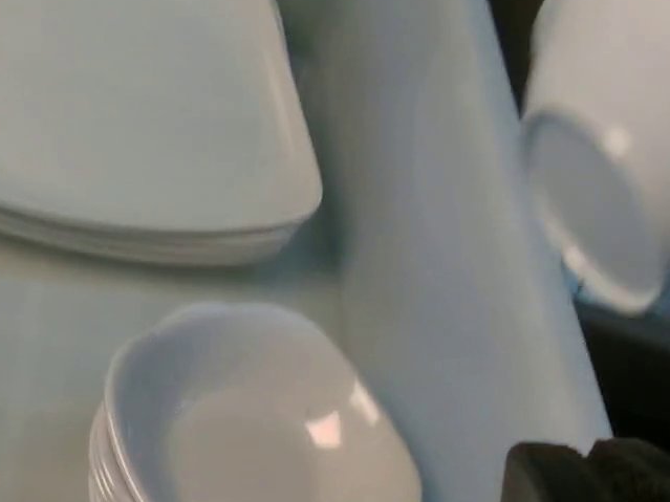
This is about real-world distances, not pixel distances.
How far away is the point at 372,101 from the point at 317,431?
242mm

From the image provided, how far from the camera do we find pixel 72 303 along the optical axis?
1.572ft

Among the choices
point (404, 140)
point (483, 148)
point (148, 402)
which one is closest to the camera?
point (148, 402)

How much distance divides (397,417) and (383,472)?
0.231ft

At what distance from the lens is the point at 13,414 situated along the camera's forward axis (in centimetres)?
42.5

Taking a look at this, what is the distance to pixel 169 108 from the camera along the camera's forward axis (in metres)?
0.533

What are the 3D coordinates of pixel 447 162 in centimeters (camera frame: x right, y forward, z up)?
(5.6, 48.9, 4.4)

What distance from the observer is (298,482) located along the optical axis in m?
0.402

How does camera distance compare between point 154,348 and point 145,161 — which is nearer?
point 154,348

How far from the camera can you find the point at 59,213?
0.448 m

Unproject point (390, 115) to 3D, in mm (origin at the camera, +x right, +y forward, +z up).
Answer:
(32, 562, 79)

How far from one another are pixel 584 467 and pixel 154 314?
0.406 m

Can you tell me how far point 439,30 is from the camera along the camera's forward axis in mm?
532

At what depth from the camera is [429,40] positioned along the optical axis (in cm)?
54.2

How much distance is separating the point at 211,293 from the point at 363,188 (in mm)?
115

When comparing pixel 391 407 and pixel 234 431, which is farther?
pixel 391 407

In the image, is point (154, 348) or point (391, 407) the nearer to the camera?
point (154, 348)

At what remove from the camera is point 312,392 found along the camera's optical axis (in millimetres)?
421

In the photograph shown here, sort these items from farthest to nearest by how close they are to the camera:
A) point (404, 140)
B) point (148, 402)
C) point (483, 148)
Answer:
point (404, 140) → point (483, 148) → point (148, 402)

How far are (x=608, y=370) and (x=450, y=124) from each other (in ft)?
0.590

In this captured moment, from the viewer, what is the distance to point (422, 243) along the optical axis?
0.491 m

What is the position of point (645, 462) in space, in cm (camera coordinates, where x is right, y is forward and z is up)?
(3.5, 11.3, -2.4)

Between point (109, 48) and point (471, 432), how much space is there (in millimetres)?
302
